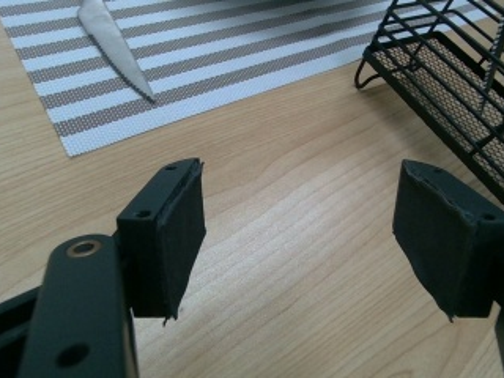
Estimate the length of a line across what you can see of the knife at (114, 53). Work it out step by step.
Real size ≈ 1.7 cm
Edge pixels: (106, 58), (128, 46)
Apparent size = √((128 − 106)² + (58 − 46)²) = 25 px
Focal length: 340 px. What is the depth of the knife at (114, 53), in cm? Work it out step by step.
Depth = focal length × real size / apparent size = 340 × 1.7 / 25 = 23.1 cm
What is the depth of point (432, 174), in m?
0.095
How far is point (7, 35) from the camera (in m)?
0.215
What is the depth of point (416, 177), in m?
0.095
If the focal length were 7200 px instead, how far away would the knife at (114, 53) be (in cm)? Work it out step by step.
Depth = focal length × real size / apparent size = 7200 × 1.7 / 25 = 489.6 cm
